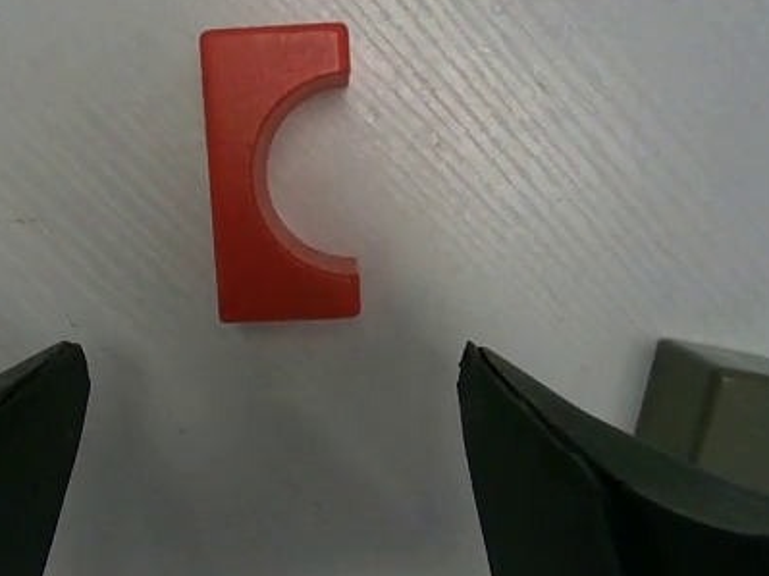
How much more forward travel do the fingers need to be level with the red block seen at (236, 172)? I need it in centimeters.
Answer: 3.0 cm
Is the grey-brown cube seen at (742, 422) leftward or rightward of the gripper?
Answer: Right
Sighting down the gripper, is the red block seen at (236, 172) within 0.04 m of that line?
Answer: Yep
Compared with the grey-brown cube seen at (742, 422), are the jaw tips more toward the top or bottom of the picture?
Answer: Top
